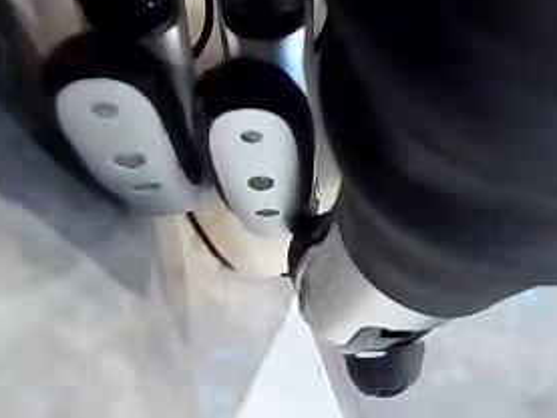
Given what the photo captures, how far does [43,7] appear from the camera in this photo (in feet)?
0.388

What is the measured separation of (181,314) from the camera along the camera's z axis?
0.530 feet

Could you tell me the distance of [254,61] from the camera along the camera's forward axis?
0.100 m

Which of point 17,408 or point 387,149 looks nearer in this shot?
point 387,149

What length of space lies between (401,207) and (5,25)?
82 millimetres

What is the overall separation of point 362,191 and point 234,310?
4.88 inches

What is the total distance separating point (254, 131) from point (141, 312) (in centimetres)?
6.4

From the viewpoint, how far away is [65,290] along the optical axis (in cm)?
12.4

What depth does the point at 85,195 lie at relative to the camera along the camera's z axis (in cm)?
12.8

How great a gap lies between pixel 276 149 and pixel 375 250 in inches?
1.44

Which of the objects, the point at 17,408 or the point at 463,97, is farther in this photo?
the point at 17,408

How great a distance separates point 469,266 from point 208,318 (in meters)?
0.118

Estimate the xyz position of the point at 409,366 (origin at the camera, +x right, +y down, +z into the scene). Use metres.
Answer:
(0.024, 0.029, 0.108)

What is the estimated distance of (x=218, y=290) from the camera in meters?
0.178

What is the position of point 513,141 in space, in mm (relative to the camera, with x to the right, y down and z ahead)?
(20, -6, 50)

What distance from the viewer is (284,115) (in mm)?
99

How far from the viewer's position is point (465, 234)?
6.0 cm

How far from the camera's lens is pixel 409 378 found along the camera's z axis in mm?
113

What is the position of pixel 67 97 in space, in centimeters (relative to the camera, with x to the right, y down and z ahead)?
(-3.1, -1.6, 9.7)

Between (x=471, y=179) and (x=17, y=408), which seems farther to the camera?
(x=17, y=408)
